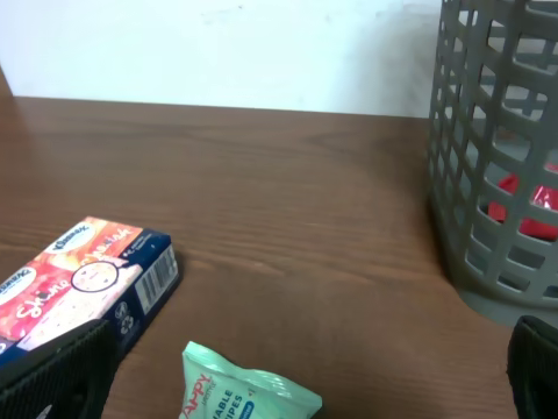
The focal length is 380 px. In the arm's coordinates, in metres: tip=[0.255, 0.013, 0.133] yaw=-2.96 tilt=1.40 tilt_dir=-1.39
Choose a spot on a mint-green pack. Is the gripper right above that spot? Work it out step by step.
Mint-green pack: at (249, 393)
Where the gripper would land: below the image
Offset right in the image ≈ -0.021 m
Offset up in the image ≈ 0.050 m
Image right, in the arm's axes = (cos(yaw), sin(yaw)) = (cos(-2.96), sin(-2.96)) = (-0.984, -0.181)
Image up, in the arm's axes = (-sin(yaw), cos(yaw)) = (0.181, -0.984)
Move = offset right · image right + offset up · image up = -0.021 · (-0.984, -0.181) + 0.050 · (0.181, -0.984) = (0.030, -0.045) m
Target = tip + move = (0.255, 0.013) + (0.030, -0.045) = (0.285, -0.032) m
Length of the move = √(0.030² + (-0.045)²) = 0.054 m
Lined up (within 0.02 m)? 0.054 ≥ 0.02, so no
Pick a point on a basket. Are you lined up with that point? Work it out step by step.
Basket: at (549, 175)
Where the gripper would land: below the image
Offset right in the image ≈ 0.128 m
Offset up in the image ≈ 0.106 m
Image right, in the arm's axes = (cos(yaw), sin(yaw)) = (cos(-2.96), sin(-2.96)) = (-0.984, -0.181)
Image up, in the arm's axes = (-sin(yaw), cos(yaw)) = (0.181, -0.984)
Move = offset right · image right + offset up · image up = 0.128 · (-0.984, -0.181) + 0.106 · (0.181, -0.984) = (-0.107, -0.127) m
Target = tip + move = (0.255, 0.013) + (-0.107, -0.127) = (0.148, -0.114) m
Length of the move = √((-0.107)² + (-0.127)²) = 0.166 m
Lined up (within 0.02 m)? 0.166 ≥ 0.02, so no
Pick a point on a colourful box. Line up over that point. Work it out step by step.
Colourful box: at (58, 285)
Where the gripper would land: below the image
Offset right in the image ≈ -0.143 m
Offset up in the image ≈ 0.101 m
Image right, in the arm's axes = (cos(yaw), sin(yaw)) = (cos(-2.96), sin(-2.96)) = (-0.984, -0.181)
Image up, in the arm's axes = (-sin(yaw), cos(yaw)) = (0.181, -0.984)
Move = offset right · image right + offset up · image up = -0.143 · (-0.984, -0.181) + 0.101 · (0.181, -0.984) = (0.159, -0.074) m
Target = tip + move = (0.255, 0.013) + (0.159, -0.074) = (0.414, -0.061) m
Length of the move = √(0.159² + (-0.074)²) = 0.175 m
Lined up already (within 0.02 m)? 0.175 ≥ 0.02, so no
